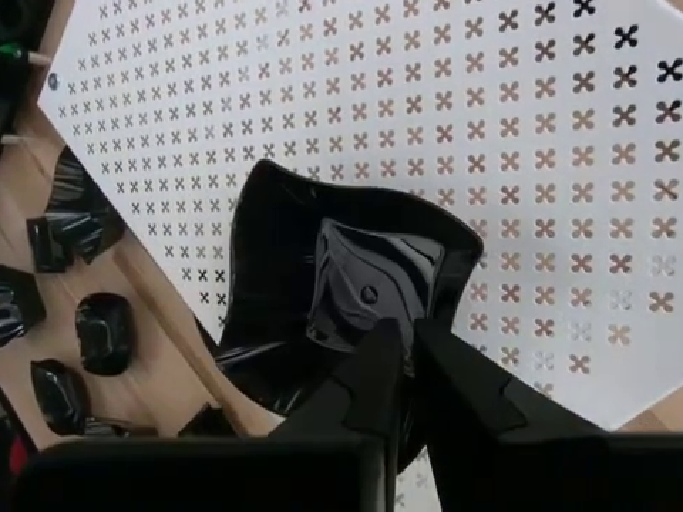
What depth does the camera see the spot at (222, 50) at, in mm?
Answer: 209 mm
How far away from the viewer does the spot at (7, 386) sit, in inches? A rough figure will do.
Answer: 25 in
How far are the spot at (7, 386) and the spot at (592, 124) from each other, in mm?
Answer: 757 mm
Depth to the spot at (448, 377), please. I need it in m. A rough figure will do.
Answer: 0.07 m
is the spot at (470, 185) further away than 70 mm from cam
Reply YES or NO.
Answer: YES
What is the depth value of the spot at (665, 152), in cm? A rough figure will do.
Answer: 13 cm
